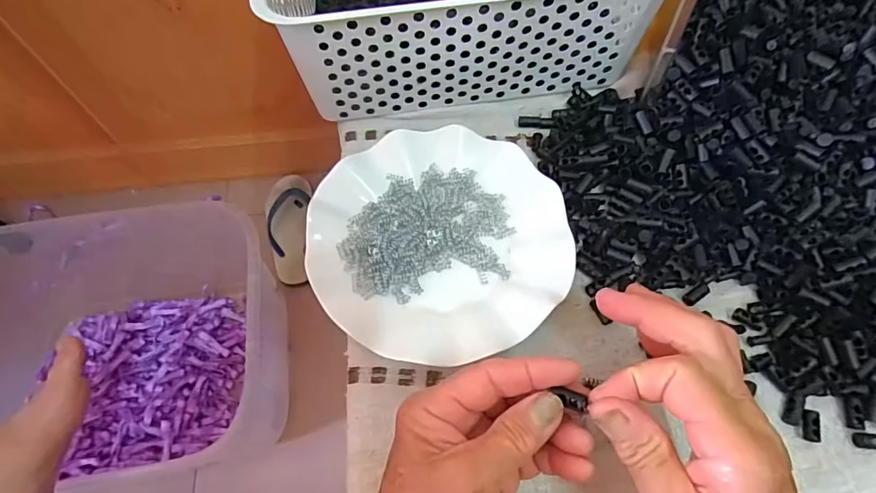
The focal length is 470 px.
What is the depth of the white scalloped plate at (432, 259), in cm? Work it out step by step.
Edge pixels: (305, 247), (575, 247)
True span: about 19.7 cm
Span in the image = 575 - 305 = 270 px
Depth = focal length * true span / span in the image = 470 * 19.7 / 270 = 34.3 cm
